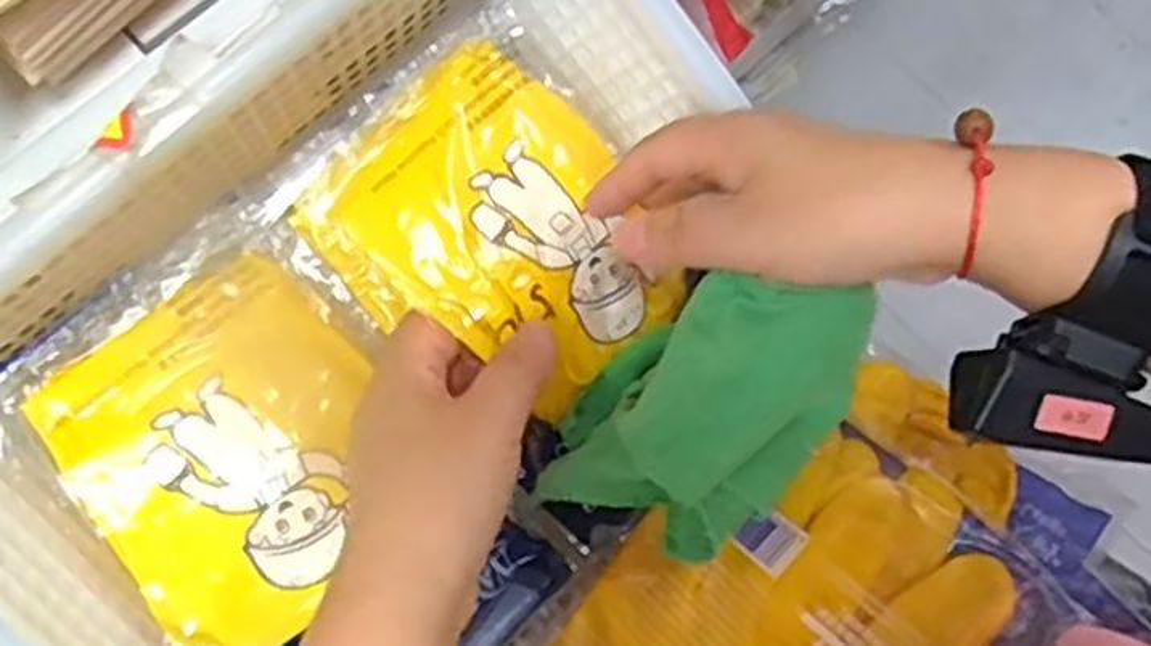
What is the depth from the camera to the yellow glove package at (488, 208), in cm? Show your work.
Edges: (389, 111), (610, 360)
Actual size across the view ≈ 13.4 cm
Size in pixels = √((610 - 389)² + (360 - 111)²) = 333 px
Focal length ≈ 1040 px
Depth = focal length × actual size / size in pixels = 1040 × 13.4 / 333 = 41.8 cm
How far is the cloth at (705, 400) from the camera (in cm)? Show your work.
Edges: (869, 285), (665, 549)
Actual size across the view ≈ 12.2 cm
Size in pixels = √((869 - 665)² + (549 - 285)²) = 334 px
Depth = focal length × actual size / size in pixels = 1040 × 12.2 / 334 = 38.0 cm
